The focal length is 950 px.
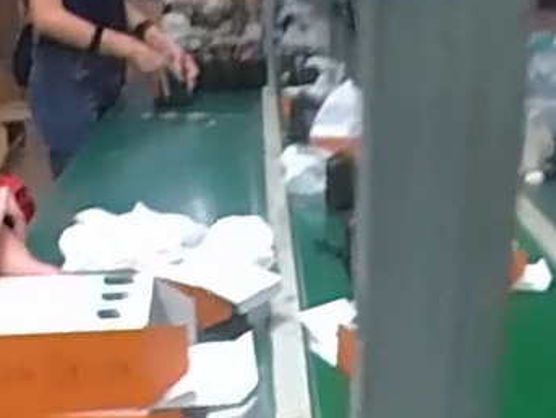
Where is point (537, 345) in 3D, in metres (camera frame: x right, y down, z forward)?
(0.316, 0.167, 1.131)

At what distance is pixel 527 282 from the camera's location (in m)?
1.356

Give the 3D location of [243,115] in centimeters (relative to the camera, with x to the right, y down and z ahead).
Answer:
(-9.4, -26.2, 270.9)

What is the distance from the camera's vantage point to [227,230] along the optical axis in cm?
153.2

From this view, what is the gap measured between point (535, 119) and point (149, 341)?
1.393 metres

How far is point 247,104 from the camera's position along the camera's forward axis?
2.791 m

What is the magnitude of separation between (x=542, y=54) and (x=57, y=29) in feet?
4.457

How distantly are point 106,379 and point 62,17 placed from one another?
2.182 meters

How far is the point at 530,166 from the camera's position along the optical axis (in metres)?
1.933

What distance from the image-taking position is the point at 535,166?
1.928 metres

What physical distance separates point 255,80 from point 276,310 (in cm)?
175.8

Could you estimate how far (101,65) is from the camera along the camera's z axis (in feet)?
8.078

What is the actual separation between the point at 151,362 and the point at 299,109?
1.484 m

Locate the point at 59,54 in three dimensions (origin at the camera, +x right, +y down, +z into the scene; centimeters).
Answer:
(-55.7, -39.4, 249.0)

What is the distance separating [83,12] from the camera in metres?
2.600

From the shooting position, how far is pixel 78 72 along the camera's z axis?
246.0cm

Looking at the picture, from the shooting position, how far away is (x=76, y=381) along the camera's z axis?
0.637m
